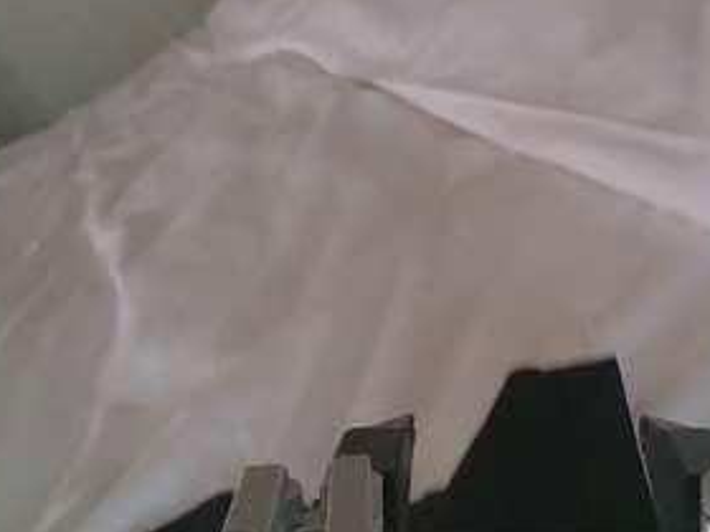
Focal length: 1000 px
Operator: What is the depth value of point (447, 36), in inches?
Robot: 24.3 in
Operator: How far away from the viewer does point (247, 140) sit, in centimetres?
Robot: 76.5 cm
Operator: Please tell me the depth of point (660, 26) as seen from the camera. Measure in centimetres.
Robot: 42.4 cm
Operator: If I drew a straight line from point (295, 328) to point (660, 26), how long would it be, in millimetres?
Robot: 213 mm
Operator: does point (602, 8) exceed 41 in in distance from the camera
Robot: No
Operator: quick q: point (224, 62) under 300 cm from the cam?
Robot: Yes
